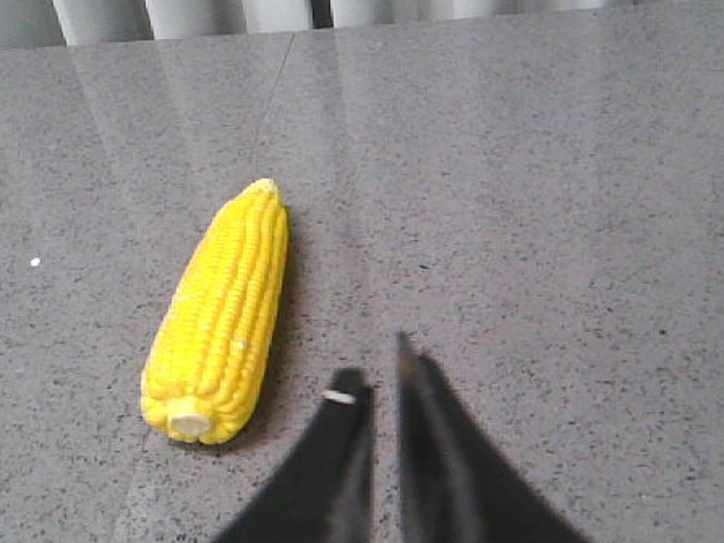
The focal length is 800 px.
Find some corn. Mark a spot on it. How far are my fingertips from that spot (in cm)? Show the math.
Where the fingertips would meet: at (394, 425), depth ~ 11.7 cm
Corn: at (219, 316), depth ~ 35.1 cm
Ahead = object depth - fingertip depth = 35.1 - 11.7 = 23.4 cm
Right of the fingertips ~ -7.1 cm
Down from the fingertips ~ 1.7 cm
Distance = sqrt(ahead**2 + right**2 + down**2) = sqrt(23.4**2 + (-7.1)**2 + 1.7**2) = 24.5 cm
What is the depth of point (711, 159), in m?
0.501
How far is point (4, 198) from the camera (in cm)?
54.2
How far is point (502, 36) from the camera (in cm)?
69.1
